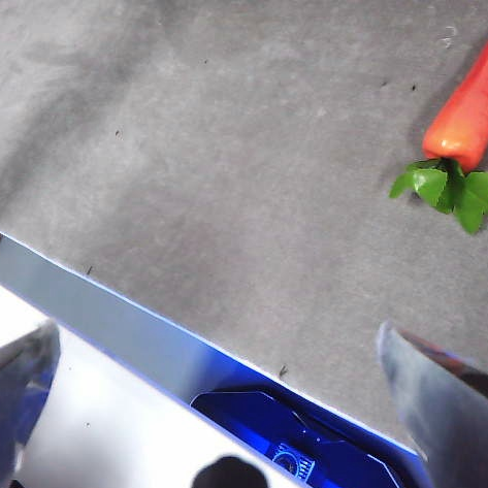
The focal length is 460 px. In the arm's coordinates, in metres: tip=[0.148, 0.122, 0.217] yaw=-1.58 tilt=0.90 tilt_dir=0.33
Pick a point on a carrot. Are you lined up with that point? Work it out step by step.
Carrot: at (458, 134)
Where the gripper would land if lowered vertically: (345, 418)
Error right in the picture ≈ 0.100 m
Error up in the picture ≈ 0.168 m
Picture right, in the arm's axes = (cos(yaw), sin(yaw)) = (cos(-1.58), sin(-1.58)) = (-0.009, -1.000)
Picture up, in the arm's axes = (-sin(yaw), cos(yaw)) = (1.000, -0.009)
Move = error right × picture right + error up × picture up = 0.100 × (-0.009, -1.000) + 0.168 × (1.000, -0.009) = (0.167, -0.102) m
New position = tip + move = (0.148, 0.122) + (0.167, -0.102) = (0.315, 0.020) m
Distance to move = √(0.167² + (-0.102)²) = 0.196 m
Lined up (within 0.02 m)? 0.196 ≥ 0.02, so no
